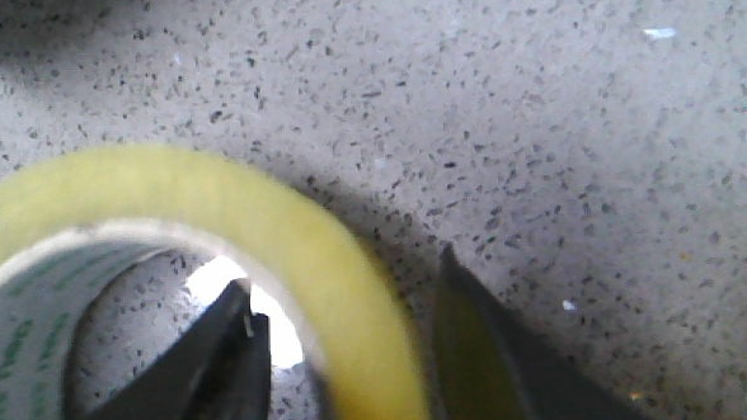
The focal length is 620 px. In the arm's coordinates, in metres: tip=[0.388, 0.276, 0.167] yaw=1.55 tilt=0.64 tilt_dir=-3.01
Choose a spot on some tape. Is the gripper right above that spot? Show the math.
Tape: pixel (31, 251)
Going straight down, the gripper lands at: (352, 320)
Offset right in the image ~ -0.059 m
Offset up in the image ~ 0.013 m
Image right, in the arm's axes = (cos(yaw), sin(yaw)) = (cos(1.55), sin(1.55)) = (0.021, 1.000)
Image up, in the arm's axes = (-sin(yaw), cos(yaw)) = (-1.000, 0.021)
Move = offset right * image right + offset up * image up = -0.059 * (0.021, 1.000) + 0.013 * (-1.000, 0.021) = (-0.014, -0.059) m
Goal = tip + move = (0.388, 0.276) + (-0.014, -0.059) = (0.374, 0.217) m
Distance to move = sqrt((-0.014)**2 + (-0.059)**2) = 0.061 m
Lined up (within 0.02 m)? 0.061 >= 0.02, so no
